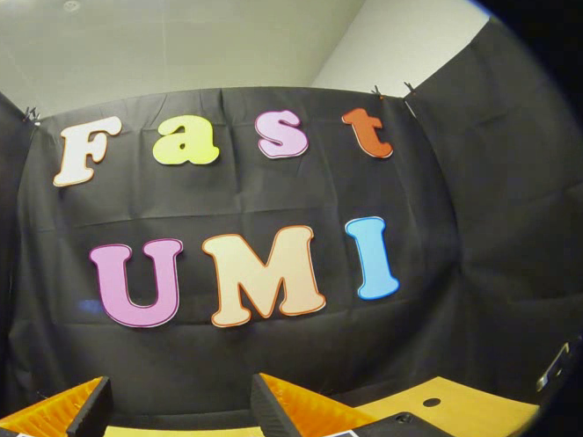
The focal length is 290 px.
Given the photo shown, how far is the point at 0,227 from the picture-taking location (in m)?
0.53

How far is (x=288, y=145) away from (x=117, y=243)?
2.163ft

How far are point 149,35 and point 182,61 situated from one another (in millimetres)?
402

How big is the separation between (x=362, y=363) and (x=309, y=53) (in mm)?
2394

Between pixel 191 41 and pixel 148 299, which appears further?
pixel 191 41

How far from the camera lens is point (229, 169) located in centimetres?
86.5

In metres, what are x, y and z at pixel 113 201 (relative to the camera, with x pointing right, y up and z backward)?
(-0.556, 0.072, -0.755)

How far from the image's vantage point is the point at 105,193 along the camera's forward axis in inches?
29.90

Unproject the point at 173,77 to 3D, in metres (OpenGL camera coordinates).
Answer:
(-0.869, 1.419, -1.985)

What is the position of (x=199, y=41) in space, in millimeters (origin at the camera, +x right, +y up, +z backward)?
(-520, 1571, -1678)

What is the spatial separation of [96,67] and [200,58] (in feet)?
2.82

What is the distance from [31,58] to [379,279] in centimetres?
271.9

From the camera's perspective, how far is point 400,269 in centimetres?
78.3

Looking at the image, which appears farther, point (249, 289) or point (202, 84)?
point (202, 84)

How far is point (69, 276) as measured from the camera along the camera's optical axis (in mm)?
643

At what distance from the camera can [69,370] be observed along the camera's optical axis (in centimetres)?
53.9

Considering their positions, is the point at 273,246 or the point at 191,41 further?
the point at 191,41

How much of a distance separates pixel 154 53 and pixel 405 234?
2.18 m

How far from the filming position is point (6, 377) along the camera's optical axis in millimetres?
366

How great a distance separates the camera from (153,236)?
74.0cm

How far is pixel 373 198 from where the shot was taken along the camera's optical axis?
84.9 centimetres
